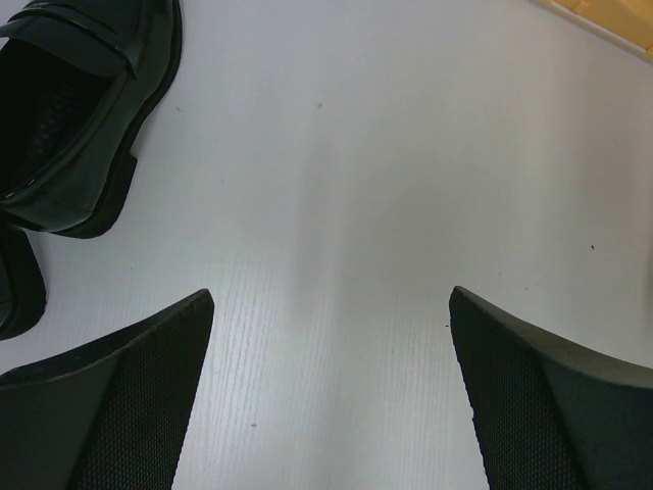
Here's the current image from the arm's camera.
Point (383, 252) and point (601, 94): distance? (in m) -> about 0.272 m
Report the depth value at point (129, 227). (in m) -> about 0.355 m
What's the depth to point (383, 252)? (in m) -> about 0.369 m
How far is point (633, 118) from me, looking through this camera? (in m) -> about 0.394 m
